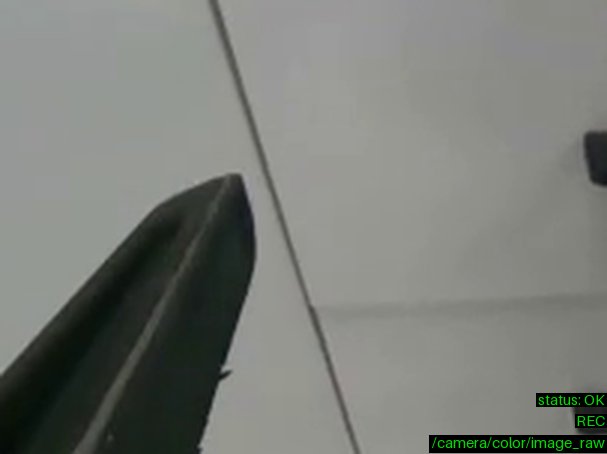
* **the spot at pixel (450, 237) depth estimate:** 41.4 centimetres.
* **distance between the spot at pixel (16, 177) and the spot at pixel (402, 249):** 15.2 centimetres.
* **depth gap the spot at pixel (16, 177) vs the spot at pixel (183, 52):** 5.6 centimetres.
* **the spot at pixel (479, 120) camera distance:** 36.2 centimetres.
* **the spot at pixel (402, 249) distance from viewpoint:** 42.3 centimetres.
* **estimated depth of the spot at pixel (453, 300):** 44.7 centimetres.
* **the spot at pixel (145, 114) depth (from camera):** 37.6 centimetres.
